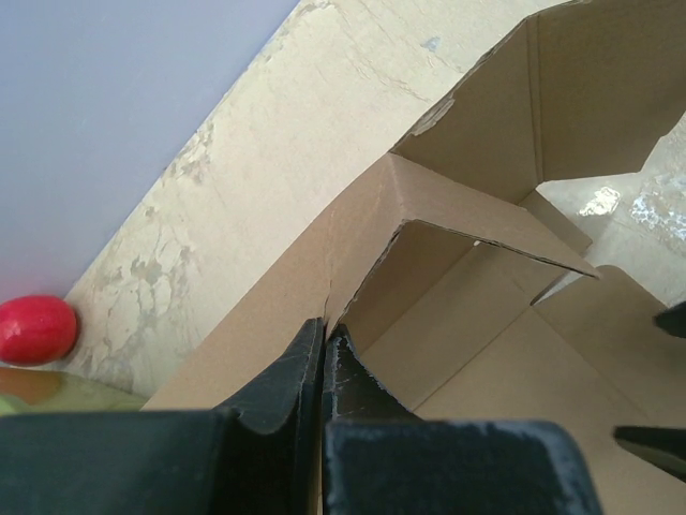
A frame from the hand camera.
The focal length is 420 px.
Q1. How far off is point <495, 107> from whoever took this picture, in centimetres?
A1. Roughly 17.3 cm.

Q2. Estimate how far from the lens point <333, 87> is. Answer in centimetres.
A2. I'd estimate 42.7 cm.

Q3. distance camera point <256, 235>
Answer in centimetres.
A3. The camera is 41.7 cm from point <256, 235>.

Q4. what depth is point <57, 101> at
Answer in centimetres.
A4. It's roughly 37.4 cm from the lens.

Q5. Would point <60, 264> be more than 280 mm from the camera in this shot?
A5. yes

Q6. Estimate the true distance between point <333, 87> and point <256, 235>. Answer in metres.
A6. 0.171 m or so.

